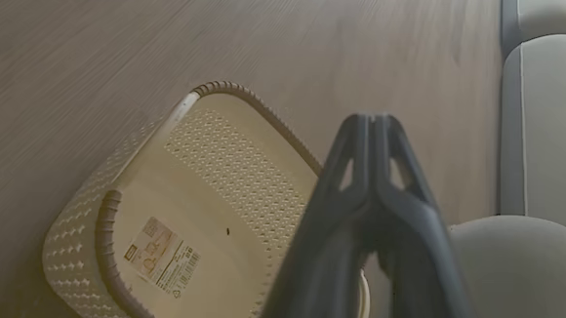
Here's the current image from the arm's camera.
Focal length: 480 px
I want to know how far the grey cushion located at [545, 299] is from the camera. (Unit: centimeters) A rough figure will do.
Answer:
66 cm
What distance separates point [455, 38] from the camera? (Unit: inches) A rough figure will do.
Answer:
58 in
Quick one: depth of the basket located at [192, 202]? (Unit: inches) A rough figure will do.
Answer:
24 in
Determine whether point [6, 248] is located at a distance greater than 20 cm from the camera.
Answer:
yes
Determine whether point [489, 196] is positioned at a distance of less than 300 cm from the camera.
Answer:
yes
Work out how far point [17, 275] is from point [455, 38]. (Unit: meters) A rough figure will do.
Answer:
1.34 m
